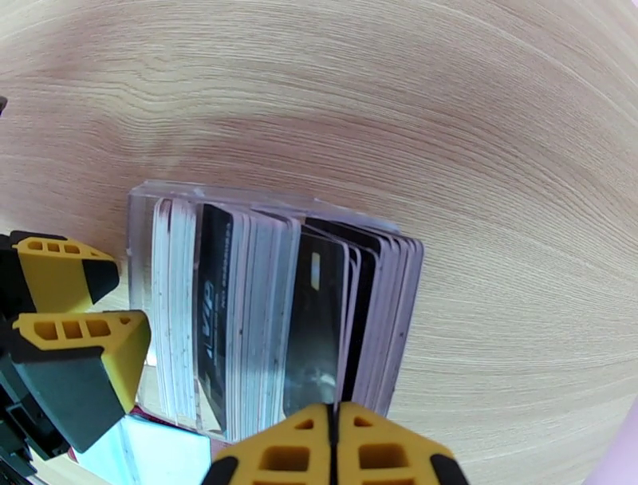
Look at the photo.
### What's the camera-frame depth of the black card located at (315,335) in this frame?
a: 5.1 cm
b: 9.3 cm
b

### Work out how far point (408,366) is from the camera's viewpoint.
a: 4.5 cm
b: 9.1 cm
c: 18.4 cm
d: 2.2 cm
c

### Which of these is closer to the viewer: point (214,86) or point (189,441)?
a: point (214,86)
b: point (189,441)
a

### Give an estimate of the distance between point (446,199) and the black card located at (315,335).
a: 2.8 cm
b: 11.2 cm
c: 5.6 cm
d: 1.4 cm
b

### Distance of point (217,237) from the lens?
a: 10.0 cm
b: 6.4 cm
a

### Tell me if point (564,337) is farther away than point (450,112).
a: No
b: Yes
b

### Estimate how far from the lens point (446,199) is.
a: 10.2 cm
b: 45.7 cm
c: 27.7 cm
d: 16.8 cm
d

